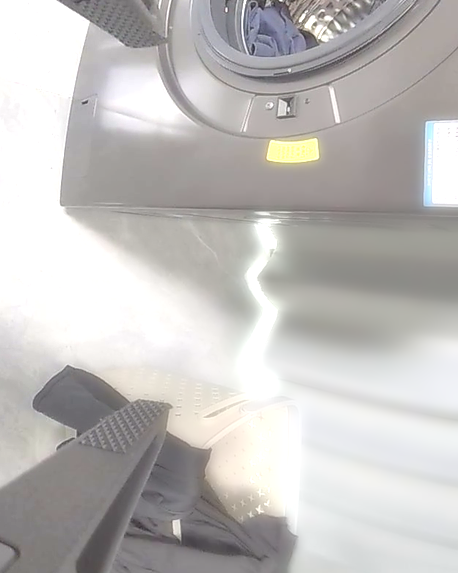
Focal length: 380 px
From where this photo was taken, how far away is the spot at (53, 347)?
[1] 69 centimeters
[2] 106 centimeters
1
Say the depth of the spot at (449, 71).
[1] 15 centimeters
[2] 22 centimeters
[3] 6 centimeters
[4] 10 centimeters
2
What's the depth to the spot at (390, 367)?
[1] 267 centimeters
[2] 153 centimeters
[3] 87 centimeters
3
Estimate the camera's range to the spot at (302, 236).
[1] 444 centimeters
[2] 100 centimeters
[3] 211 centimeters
2
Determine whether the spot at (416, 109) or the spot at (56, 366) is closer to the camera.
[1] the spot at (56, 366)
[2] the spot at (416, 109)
2
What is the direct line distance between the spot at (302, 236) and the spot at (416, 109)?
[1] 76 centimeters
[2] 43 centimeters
1
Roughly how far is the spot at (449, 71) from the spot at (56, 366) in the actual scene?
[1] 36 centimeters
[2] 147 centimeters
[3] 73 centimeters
3
